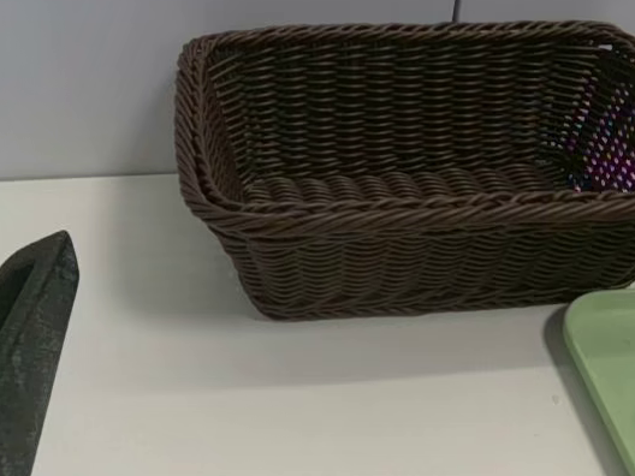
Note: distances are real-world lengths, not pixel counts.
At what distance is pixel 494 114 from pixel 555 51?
0.183 feet

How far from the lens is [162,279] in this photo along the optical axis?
47.3 cm

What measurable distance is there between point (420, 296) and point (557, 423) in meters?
0.100

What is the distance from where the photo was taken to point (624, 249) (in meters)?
0.416

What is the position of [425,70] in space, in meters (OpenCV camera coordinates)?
(0.071, -0.109, 0.519)

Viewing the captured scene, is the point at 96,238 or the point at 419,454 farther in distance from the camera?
the point at 96,238

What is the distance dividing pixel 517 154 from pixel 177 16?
0.831 feet

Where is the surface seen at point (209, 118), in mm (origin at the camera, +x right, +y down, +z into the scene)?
(-63, -70, 462)

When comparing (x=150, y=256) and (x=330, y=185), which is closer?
(x=150, y=256)

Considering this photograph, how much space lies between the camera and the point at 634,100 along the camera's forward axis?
495 mm

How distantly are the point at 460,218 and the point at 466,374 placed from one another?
99mm

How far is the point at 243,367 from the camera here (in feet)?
1.362

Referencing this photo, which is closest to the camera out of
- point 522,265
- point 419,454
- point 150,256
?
point 419,454

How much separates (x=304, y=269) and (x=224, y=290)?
0.272 feet

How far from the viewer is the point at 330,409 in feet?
1.291

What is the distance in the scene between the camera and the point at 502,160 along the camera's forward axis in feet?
1.838

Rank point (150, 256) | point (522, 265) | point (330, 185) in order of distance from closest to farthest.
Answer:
point (522, 265), point (150, 256), point (330, 185)

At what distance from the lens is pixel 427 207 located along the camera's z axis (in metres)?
0.368

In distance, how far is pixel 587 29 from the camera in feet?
1.692

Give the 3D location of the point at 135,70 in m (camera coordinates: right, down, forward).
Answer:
(-0.120, -0.110, 0.516)

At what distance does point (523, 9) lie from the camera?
520 mm

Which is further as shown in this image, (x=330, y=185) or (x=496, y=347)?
(x=330, y=185)

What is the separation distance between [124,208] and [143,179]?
0.038 metres
